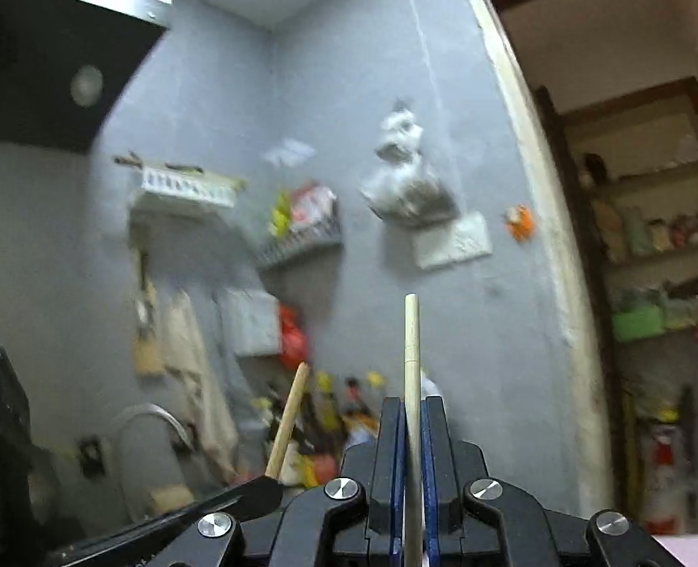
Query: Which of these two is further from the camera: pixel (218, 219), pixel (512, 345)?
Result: Pixel (218, 219).
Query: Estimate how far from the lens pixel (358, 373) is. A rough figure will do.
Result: About 1.03 meters.
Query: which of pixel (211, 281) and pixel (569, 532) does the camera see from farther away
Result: Pixel (211, 281).
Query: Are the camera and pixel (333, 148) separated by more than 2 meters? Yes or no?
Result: No.
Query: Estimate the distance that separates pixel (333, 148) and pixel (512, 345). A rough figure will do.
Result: About 0.74 meters.
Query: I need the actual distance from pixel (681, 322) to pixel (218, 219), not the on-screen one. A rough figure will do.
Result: About 1.92 meters.
